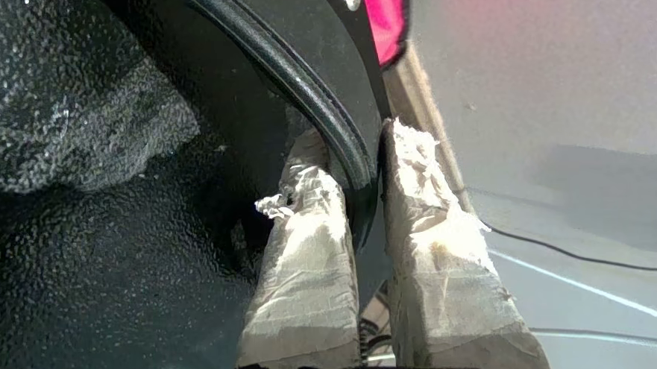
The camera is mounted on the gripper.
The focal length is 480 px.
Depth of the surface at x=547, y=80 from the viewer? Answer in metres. 0.384
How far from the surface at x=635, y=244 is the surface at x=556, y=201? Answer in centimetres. 9.9
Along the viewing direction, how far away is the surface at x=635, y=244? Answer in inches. 21.2
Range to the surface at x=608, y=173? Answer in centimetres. 45.1
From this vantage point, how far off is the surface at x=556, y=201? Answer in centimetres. 54.0
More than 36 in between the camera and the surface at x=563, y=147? No.
